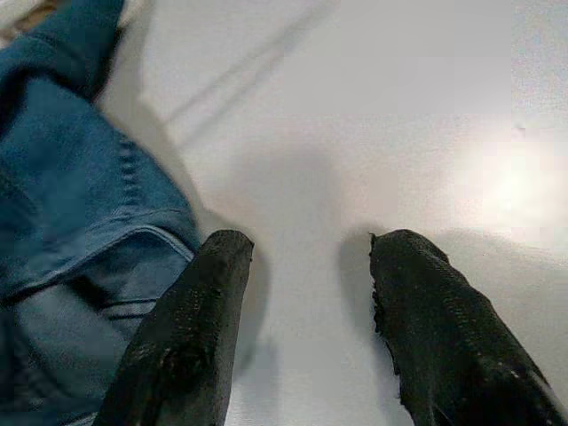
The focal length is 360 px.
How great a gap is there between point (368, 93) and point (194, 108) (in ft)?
0.396

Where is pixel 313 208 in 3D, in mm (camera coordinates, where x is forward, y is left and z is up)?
(147, -12, 0)

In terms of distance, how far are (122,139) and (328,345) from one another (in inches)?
6.73

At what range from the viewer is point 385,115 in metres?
0.151

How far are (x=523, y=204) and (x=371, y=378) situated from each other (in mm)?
72

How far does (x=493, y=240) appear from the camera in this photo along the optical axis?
0.110 m

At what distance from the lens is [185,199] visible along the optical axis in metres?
0.190

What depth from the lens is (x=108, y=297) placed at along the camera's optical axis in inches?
6.84

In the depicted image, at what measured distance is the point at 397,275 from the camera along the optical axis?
3.39 inches

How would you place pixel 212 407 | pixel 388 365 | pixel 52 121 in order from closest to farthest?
pixel 212 407 < pixel 388 365 < pixel 52 121

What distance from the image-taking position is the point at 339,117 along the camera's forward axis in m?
0.165

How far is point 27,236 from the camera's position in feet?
0.684

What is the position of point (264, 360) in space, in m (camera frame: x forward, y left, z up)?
(0.128, 0.007, -0.055)

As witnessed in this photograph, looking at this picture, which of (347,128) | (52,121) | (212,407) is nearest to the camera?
(212,407)

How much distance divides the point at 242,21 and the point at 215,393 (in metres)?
0.252

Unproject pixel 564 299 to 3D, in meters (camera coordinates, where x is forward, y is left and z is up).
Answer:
(0.096, -0.076, -0.024)

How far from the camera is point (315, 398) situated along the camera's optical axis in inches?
4.47

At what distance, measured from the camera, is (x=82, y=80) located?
0.926 feet

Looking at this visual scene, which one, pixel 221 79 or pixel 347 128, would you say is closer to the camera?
pixel 347 128

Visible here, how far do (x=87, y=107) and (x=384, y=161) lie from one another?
198 mm

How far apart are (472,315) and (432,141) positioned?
85 mm

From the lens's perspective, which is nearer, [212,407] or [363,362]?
[212,407]
